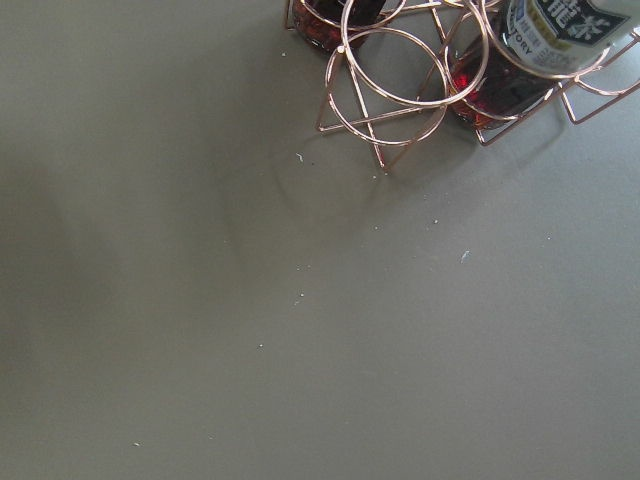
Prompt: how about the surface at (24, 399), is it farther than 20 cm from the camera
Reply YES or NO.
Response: YES

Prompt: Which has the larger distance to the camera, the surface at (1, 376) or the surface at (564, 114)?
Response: The surface at (564, 114), by depth.

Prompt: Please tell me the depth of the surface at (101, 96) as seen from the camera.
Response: The camera is 35 cm from the surface at (101, 96).

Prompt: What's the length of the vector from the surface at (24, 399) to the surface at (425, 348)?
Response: ~28 cm

